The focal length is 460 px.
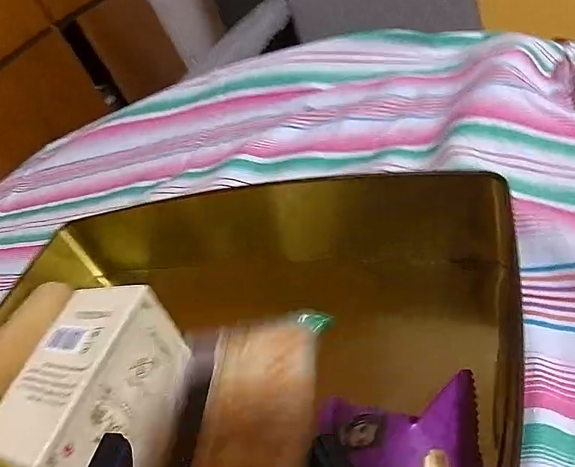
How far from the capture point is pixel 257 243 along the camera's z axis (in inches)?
9.89

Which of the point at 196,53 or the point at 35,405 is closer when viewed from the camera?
the point at 35,405

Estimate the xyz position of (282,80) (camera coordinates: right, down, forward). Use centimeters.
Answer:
(-0.1, -14.5, 42.1)

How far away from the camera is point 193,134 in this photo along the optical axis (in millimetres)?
435

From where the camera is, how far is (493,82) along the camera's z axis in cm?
28.4

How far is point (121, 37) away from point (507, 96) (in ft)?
3.624

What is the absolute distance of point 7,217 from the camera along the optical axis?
506mm

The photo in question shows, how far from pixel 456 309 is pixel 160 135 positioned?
1.197 ft

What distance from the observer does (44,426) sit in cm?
14.8

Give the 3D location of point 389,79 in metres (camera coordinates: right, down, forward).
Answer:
(0.088, -0.131, 0.369)

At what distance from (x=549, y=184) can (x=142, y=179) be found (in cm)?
32.9

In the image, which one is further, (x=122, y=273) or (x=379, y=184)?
(x=122, y=273)

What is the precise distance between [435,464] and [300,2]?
0.924m

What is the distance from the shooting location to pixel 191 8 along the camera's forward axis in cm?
123.8

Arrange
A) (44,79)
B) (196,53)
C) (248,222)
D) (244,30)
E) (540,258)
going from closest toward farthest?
(540,258) < (248,222) < (244,30) < (44,79) < (196,53)

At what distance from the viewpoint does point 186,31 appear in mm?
1294

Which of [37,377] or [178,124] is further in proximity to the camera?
[178,124]

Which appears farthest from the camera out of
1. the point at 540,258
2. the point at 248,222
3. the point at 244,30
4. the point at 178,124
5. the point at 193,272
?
the point at 244,30

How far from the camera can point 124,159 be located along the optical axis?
1.535 feet

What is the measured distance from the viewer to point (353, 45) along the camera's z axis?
0.408 metres

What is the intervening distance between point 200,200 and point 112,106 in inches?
38.35

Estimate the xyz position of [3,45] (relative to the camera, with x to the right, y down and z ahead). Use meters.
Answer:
(-0.573, -0.435, 0.791)

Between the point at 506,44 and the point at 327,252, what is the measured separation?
9.86 inches
